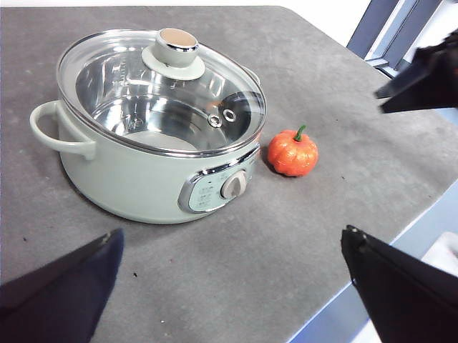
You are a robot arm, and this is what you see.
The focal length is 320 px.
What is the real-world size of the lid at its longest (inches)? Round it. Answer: 10 in
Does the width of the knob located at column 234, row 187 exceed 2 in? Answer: no
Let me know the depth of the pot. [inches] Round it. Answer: 19 in
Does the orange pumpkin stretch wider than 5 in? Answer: no
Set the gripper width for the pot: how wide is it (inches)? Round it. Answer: 9 in
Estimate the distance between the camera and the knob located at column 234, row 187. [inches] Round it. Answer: 15 in
